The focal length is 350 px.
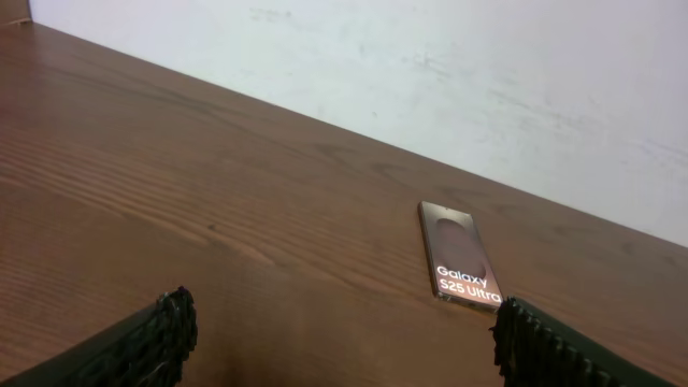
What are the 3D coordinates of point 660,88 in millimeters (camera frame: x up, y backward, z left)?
(159, -523, -476)

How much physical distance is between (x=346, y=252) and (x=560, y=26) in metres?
0.449

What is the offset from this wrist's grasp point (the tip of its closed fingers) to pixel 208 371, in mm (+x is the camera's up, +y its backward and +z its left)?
(-82, -132, 90)

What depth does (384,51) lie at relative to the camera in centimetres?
53.7

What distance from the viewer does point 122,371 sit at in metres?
0.067

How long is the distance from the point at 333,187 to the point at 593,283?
0.367 metres

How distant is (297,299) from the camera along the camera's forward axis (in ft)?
0.965

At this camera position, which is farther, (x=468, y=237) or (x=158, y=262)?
(x=468, y=237)

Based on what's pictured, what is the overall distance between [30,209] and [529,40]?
2.038ft

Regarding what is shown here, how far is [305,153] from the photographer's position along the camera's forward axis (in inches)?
19.61

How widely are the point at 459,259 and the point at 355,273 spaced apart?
0.425ft

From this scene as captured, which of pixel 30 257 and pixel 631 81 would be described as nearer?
pixel 30 257

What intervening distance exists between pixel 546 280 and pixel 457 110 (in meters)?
0.291

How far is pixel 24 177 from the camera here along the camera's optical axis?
308 millimetres

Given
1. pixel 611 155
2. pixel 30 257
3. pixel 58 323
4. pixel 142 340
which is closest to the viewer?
pixel 142 340

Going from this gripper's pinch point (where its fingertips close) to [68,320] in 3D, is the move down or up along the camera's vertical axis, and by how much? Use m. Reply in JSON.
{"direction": "down", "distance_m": 0.049}

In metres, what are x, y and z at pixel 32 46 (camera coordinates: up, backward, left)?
(0.215, -0.504, 0.457)

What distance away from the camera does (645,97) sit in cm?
53.1

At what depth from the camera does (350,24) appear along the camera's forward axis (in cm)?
52.3

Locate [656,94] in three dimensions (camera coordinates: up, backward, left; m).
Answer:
(0.153, -0.527, -0.473)

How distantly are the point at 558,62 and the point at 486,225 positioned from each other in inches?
10.66

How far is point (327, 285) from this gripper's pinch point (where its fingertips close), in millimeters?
227

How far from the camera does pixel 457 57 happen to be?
0.530 metres

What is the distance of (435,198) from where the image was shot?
51.0cm

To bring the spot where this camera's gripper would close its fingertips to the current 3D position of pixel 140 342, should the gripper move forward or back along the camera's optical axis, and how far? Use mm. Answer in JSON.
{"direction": "back", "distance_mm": 22}

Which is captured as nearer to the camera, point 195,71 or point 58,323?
point 58,323

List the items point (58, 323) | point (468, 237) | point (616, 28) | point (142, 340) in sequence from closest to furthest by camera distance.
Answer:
point (142, 340) < point (58, 323) < point (468, 237) < point (616, 28)
